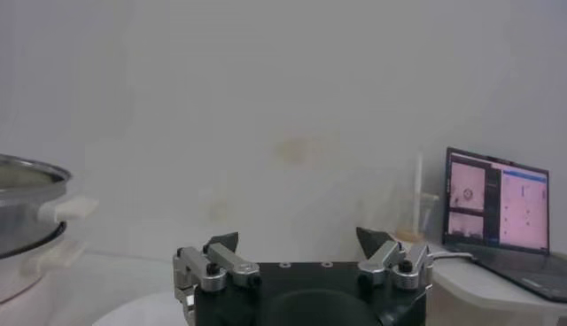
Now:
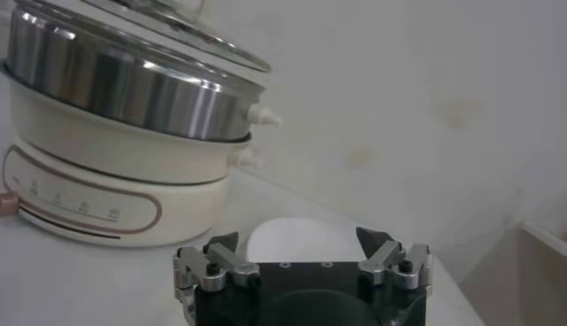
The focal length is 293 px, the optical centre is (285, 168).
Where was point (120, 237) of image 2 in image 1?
out of view
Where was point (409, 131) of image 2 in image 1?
[259, 174]
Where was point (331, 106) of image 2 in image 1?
[180, 166]
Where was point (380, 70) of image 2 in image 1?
[218, 125]
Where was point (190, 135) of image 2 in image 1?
out of view
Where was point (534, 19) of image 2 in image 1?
[329, 67]
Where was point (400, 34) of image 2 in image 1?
[228, 91]
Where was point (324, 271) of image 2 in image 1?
on the gripper
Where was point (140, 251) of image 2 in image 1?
out of view
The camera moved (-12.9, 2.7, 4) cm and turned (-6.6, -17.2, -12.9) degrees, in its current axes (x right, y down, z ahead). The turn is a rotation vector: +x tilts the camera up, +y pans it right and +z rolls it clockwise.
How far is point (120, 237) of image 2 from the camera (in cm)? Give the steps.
Match in image 1: out of view, so can't triangulate
Estimated depth ≈ 31.8 cm
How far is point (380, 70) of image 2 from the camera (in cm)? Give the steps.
Match in image 1: (218, 125)
Lens distortion: small
Corrected for the turn = (218, 125) rotated by (6.6, 17.2, 12.9) degrees = (321, 87)
Parallax in x = 321 − 380 = -59 px
Pixels from centre = 321 − 285 = 36 px
Depth = (focal length × move right − pixels from centre × move ahead) / parallax = (293 × (-12.9) − 36 × 4) / (-59) = (-3779.7 − 144) / (-59) = -3923.7 / (-59) = 66.5 cm
